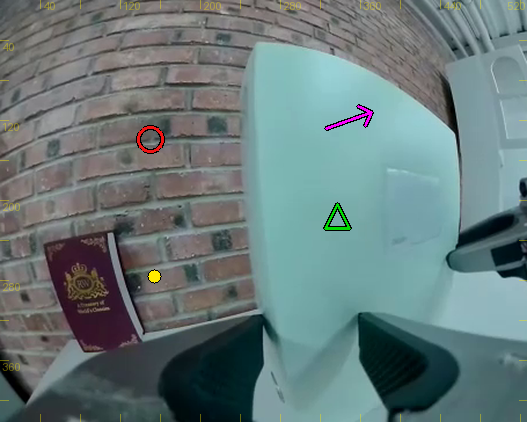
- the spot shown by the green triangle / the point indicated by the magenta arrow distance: 6.3 centimeters
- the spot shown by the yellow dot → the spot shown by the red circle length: 25.8 centimeters
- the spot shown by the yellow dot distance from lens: 32.1 centimeters
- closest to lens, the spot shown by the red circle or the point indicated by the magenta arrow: the point indicated by the magenta arrow
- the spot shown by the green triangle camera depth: 7.6 centimeters
